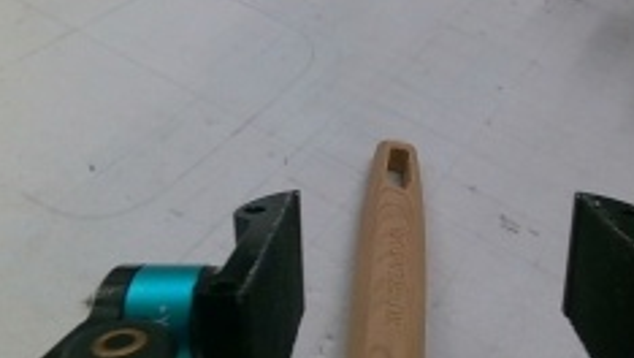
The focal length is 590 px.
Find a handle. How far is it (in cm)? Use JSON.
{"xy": [388, 291], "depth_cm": 17.2}
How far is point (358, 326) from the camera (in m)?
0.165
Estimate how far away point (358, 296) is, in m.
0.174
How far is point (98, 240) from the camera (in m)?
0.192
